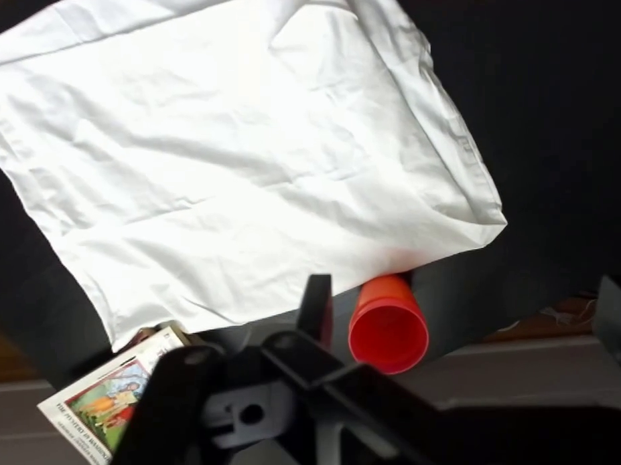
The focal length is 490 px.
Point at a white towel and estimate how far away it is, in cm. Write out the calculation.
Pixel: (228, 142)
Endpoints: (23, 205), (432, 71)
Size in pixels = sqrt((432 - 23)^2 + (205 - 71)^2) = 430 px
Actual size: about 43.7 cm
Depth = focal length * actual size / size in pixels = 490 * 43.7 / 430 = 49.8 cm
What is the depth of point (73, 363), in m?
0.594
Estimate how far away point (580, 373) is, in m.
0.983
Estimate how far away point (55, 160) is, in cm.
49.5
